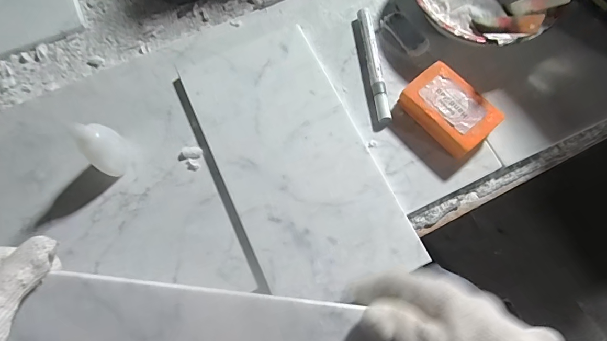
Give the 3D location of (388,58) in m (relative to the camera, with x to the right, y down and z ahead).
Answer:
(0.101, -0.133, 0.427)

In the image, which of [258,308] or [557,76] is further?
[557,76]

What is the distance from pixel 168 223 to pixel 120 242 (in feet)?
0.168

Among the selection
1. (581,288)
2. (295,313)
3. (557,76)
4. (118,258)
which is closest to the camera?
(295,313)

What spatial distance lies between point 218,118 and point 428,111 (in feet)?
0.733

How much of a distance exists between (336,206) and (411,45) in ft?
0.703

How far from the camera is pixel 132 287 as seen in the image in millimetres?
286

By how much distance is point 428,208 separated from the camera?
380mm

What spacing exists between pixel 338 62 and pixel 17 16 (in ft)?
1.351

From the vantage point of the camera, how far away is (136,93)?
414mm

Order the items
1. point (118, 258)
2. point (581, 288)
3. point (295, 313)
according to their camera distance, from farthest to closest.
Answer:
point (581, 288)
point (118, 258)
point (295, 313)

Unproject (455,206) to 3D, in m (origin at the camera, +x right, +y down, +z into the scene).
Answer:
(0.164, 0.039, 0.386)

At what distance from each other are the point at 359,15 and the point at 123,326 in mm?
404

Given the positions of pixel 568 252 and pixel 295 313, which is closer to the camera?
pixel 295 313

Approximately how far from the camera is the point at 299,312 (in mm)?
288

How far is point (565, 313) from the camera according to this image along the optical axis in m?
1.117

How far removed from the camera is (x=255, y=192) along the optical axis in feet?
1.205

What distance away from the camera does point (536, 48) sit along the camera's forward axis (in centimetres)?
41.3

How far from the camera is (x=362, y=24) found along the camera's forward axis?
42.7cm

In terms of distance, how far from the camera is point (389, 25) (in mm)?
432

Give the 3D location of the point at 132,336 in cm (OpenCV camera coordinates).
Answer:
(-13.3, 12.9, 28.0)

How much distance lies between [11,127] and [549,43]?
62.7cm
